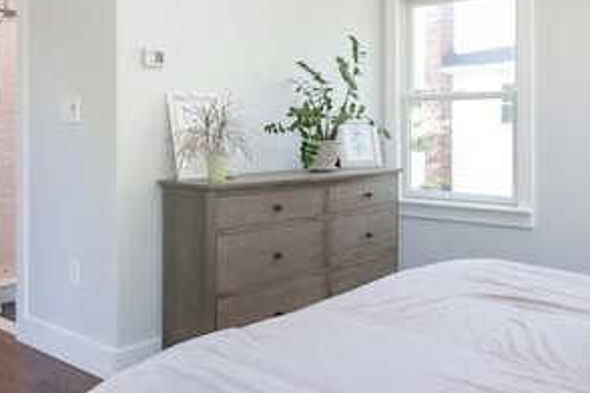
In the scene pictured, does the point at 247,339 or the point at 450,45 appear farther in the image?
the point at 450,45

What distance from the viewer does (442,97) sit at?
13.8 feet

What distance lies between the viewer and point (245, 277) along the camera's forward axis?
302cm

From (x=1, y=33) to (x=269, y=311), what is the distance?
2.96m

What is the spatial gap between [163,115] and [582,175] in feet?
7.72

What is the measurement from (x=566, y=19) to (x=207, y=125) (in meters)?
2.15

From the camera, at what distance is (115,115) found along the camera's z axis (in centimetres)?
294

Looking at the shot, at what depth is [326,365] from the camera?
50.7 inches

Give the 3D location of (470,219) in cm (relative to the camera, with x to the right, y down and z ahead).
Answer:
(112, 14, 400)

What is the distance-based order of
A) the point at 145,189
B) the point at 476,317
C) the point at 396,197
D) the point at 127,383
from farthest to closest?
the point at 396,197 > the point at 145,189 > the point at 476,317 > the point at 127,383

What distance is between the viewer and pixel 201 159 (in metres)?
3.23

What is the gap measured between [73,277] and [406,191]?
2.25 metres

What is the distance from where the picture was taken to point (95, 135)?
3.06m

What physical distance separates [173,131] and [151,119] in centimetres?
12

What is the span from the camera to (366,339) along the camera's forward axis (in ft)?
4.73

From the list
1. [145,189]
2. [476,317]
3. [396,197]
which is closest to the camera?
[476,317]

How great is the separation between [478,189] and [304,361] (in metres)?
3.05

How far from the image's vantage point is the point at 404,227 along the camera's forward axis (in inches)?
171

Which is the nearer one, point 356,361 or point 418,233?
point 356,361

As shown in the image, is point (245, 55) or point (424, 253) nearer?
point (245, 55)

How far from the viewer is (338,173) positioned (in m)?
3.51

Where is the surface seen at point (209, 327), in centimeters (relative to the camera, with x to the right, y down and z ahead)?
(-37, 57, 293)

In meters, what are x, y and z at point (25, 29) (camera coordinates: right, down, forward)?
(-1.44, -0.91, 3.41)
